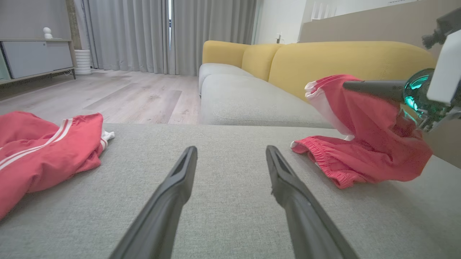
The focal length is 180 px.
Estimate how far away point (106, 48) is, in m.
3.13
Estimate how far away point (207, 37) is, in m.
3.33
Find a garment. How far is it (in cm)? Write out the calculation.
Position in the image: (383, 153)
Edge pixels: (332, 180), (382, 99)
Size in pixels = sqrt((382 - 332)^2 + (180 - 99)^2) = 95 px
Actual size: about 13.5 cm
Distance = focal length * actual size / size in pixels = 180 * 13.5 / 95 = 25.6 cm
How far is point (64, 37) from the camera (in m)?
2.46
